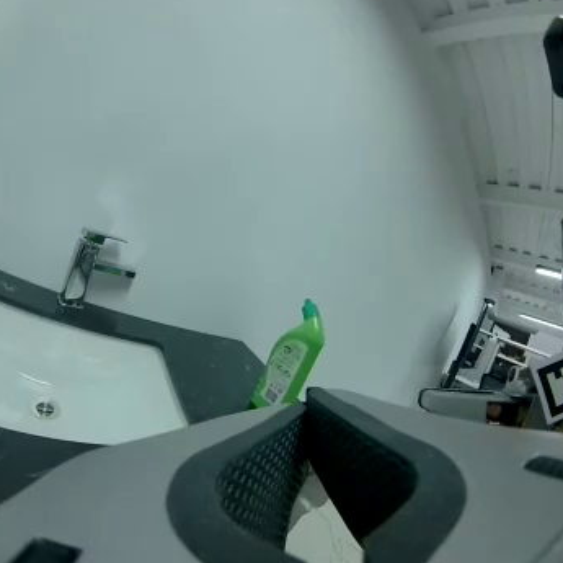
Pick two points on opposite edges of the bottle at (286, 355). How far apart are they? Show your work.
Actual size ≈ 8.3 cm
Endpoints: (273, 349), (311, 367)
Apparent size = √((311 − 273)² + (367 − 349)²) = 42 px
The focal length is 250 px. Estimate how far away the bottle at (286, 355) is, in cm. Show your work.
Depth = focal length × actual size ÷ apparent size = 250 × 8.3 ÷ 42 = 49.4 cm
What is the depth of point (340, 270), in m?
1.08
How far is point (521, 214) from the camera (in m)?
2.50
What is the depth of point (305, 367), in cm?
45.0
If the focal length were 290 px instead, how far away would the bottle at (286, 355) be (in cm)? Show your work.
Depth = focal length × actual size ÷ apparent size = 290 × 8.3 ÷ 42 = 57.3 cm
